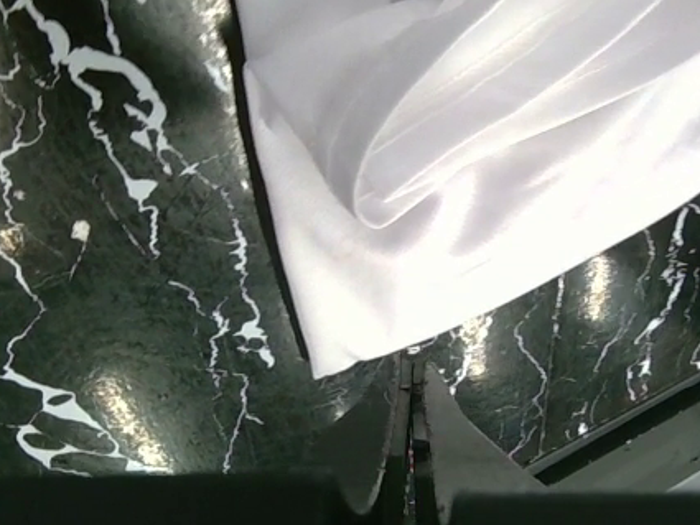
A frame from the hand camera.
If I'm looking through this camera, how far away is the point at (646, 301)? Measure in centimeters. Number only. -> 34.5
If you measured from the camera, would the point at (508, 76) or the point at (546, 423) be closer? -> point at (508, 76)
How far would I have to move to get from the point at (506, 272) to the point at (508, 76) in a straight line? Measure in centimeters. Number only. -> 9.5
Find the distance between the point at (98, 367) and the camera. Measure in centimeters. Number only. -> 22.4
In this picture, how far from the camera is the point at (247, 48)? Measure in centimeters. Number only. -> 17.9
Which one is farther, camera-wise: the point at (343, 55) or the point at (506, 272)? -> point at (506, 272)
